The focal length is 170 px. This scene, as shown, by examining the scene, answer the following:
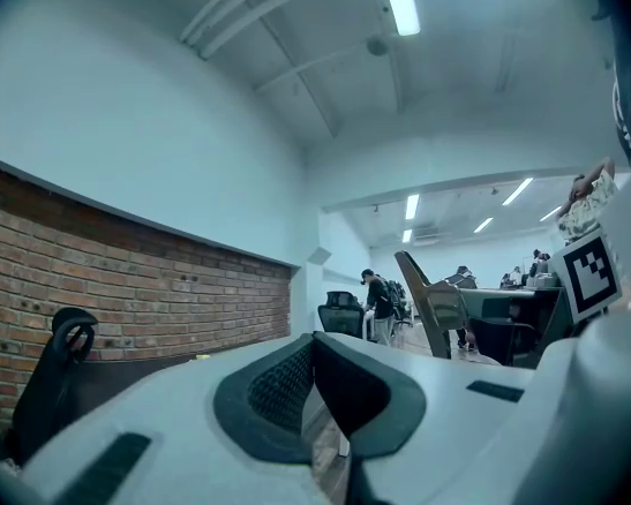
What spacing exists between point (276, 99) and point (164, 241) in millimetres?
1838

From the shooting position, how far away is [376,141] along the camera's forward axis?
6.131 ft

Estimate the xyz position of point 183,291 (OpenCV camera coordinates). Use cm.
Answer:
(-74.4, 22.7, 83.0)

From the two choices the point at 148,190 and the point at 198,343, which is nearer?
the point at 148,190

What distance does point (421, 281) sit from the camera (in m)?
0.201

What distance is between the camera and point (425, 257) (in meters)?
5.551

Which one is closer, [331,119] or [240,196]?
[240,196]

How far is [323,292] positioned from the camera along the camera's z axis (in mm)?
2164

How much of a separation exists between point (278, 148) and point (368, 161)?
1045 millimetres

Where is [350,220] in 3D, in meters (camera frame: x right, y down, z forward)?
(0.854, -0.776, 4.202)

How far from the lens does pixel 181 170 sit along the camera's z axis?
2.435 ft

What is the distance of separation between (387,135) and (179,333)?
272.8 cm

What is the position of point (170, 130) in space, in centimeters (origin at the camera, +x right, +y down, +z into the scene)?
(-79.3, -67.3, 65.1)

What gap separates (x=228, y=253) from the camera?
1166 millimetres

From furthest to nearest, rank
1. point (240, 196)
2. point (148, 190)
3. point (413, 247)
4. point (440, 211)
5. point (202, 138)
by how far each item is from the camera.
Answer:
point (413, 247) > point (440, 211) > point (240, 196) > point (202, 138) > point (148, 190)

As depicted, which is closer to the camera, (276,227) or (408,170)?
(276,227)

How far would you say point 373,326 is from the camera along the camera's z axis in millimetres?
2473

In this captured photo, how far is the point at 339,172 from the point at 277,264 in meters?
1.326

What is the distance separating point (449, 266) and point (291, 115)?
6.294 metres

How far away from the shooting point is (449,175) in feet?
4.951

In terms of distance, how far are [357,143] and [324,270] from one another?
179.7 centimetres

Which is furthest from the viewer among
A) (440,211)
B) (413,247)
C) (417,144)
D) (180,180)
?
(413,247)

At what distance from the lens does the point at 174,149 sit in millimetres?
693
